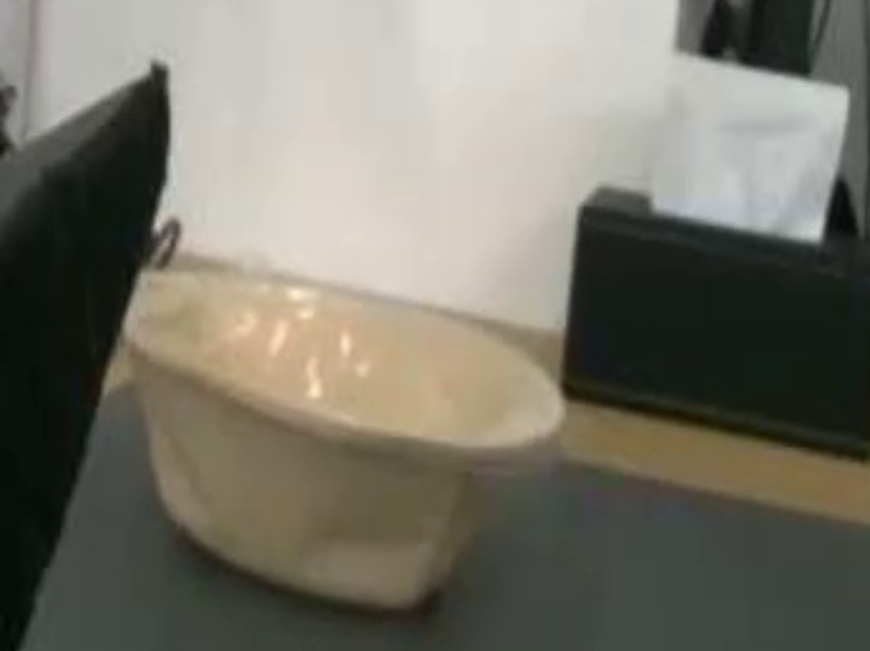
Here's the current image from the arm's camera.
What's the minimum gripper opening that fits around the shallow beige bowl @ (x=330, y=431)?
14.4 centimeters
